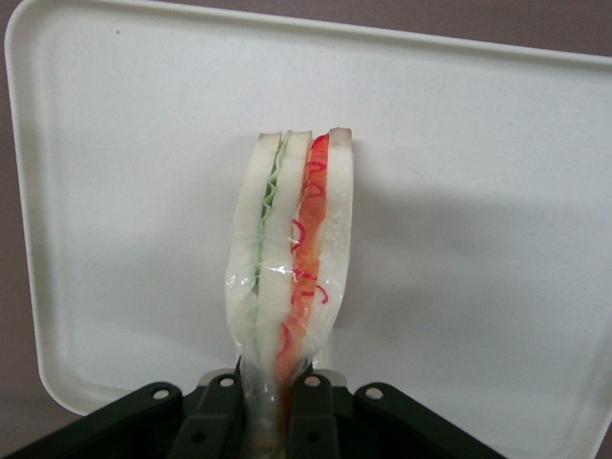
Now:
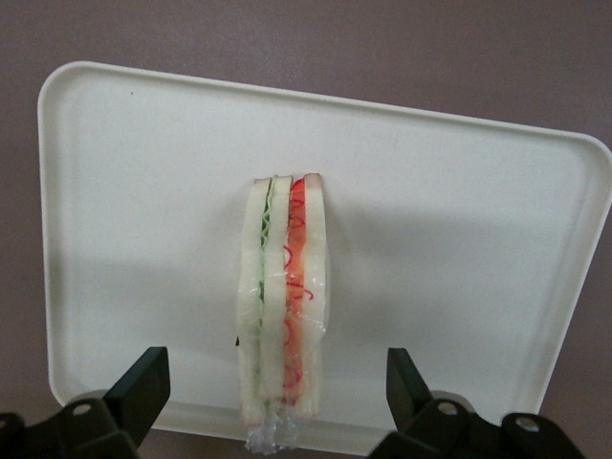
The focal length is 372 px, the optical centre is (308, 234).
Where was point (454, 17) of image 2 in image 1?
out of view
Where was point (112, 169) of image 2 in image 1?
[98, 128]
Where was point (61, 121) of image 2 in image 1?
[36, 69]
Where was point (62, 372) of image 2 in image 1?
[54, 362]
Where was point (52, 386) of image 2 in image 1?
[42, 378]
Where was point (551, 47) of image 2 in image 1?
out of view
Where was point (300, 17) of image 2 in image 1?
out of view
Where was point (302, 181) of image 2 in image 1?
[326, 138]
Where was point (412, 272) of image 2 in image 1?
[458, 251]
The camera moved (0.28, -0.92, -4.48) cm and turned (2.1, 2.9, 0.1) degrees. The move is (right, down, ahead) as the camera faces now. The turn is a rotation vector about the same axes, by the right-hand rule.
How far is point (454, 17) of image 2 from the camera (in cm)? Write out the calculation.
In image 1: out of view, so can't triangulate
Depth by eye ≈ 22.8 cm
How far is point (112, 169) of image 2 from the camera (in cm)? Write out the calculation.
In image 1: (98, 128)
Lens distortion: small
With the camera's turn undone = (98, 128) rotated by (-2.1, -2.9, -0.1) degrees = (74, 140)
Shift in x = 74 − 112 = -38 px
Pixels from centre = 74 − 308 = -234 px
Depth = (focal length × move right − pixels from centre × move ahead) ÷ shift = (372 × 0.28 − (-234) × (-4.48)) ÷ (-38) = (104.16 − 1048.32) ÷ (-38) = -944.16 ÷ (-38) = 24.8 cm
